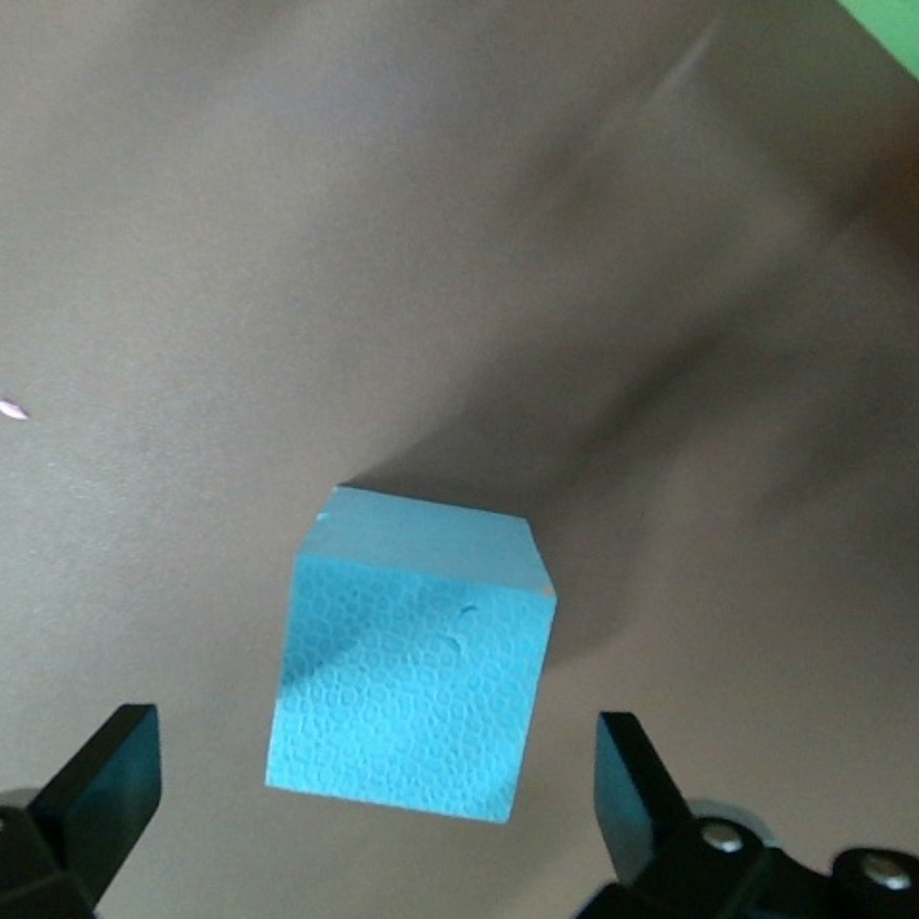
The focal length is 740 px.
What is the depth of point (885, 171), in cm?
20.0
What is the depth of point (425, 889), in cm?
24.9
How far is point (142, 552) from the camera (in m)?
0.226
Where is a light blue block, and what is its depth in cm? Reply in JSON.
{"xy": [422, 598], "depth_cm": 16.3}
